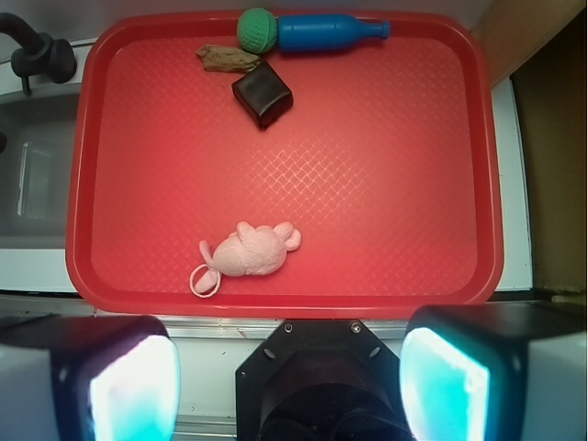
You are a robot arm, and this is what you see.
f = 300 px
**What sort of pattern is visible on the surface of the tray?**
It has a fine crisscross pattern of small diamond shapes.

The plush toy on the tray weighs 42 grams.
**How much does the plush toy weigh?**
42 grams

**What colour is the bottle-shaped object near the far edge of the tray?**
It is blue.

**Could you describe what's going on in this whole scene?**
A tray sits over a counter beside a sink and tap, holding a few small items, including a plush animal toy, a dark block, a crumpled brown piece and a bottle-shaped object next to a round textured one. Parts of a gripper with glowing lights show along the bottom of the view.

**What's the distance to the surface at (390, 78) from the camera position?**
about 297 mm

**Give the depth of the surface at (261, 265) relative to the camera.**
about 266 mm

